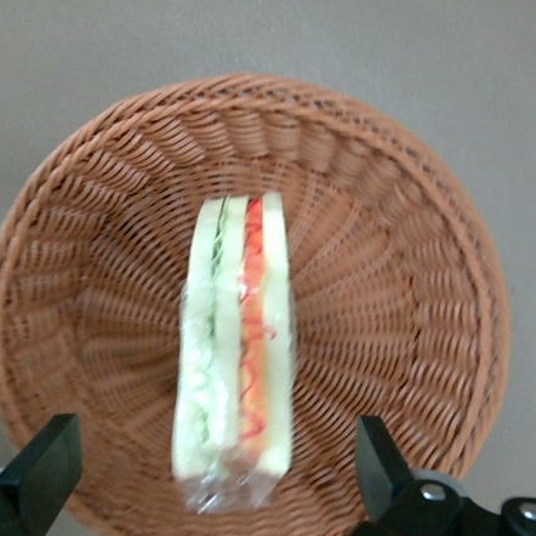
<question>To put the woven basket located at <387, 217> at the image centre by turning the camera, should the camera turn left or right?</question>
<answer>right</answer>
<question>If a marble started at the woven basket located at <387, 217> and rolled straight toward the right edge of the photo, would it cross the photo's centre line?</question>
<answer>no</answer>
